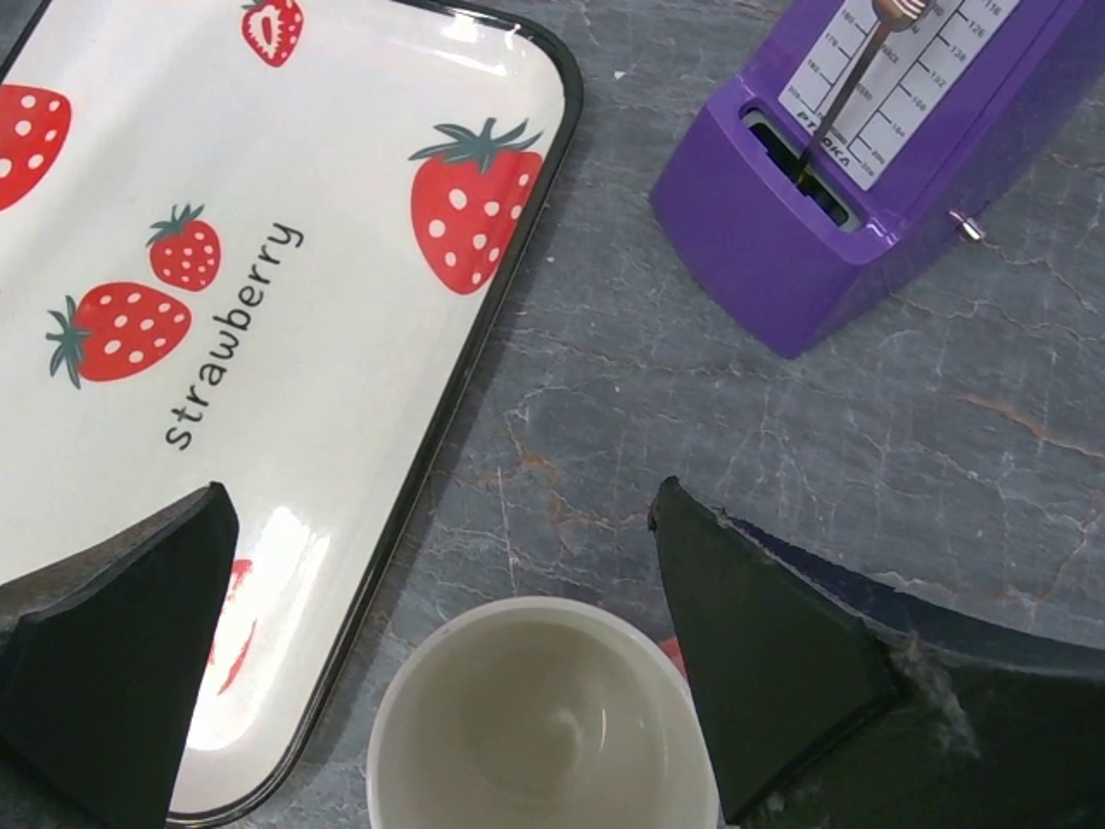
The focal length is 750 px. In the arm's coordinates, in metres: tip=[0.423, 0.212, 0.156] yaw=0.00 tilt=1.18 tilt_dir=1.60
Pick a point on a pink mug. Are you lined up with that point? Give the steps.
Pink mug: at (543, 724)
Going straight down, the gripper lands at: (473, 568)
Error right in the picture ~ 0.024 m
Error up in the picture ~ -0.056 m
Picture right, in the arm's axes = (cos(yaw), sin(yaw)) = (cos(0.00), sin(0.00)) = (1.000, 0.000)
Picture up, in the arm's axes = (-sin(yaw), cos(yaw)) = (0.000, 1.000)
Move = error right * picture right + error up * picture up = 0.024 * (1.000, 0.000) + (-0.056) * (0.000, 1.000) = (0.024, -0.056) m
New position = tip + move = (0.423, 0.212) + (0.024, -0.056) = (0.447, 0.156) m
Length of the move = sqrt(0.024**2 + (-0.056)**2) = 0.061 m
Lined up (within 0.02 m)? 0.061 >= 0.02, so no
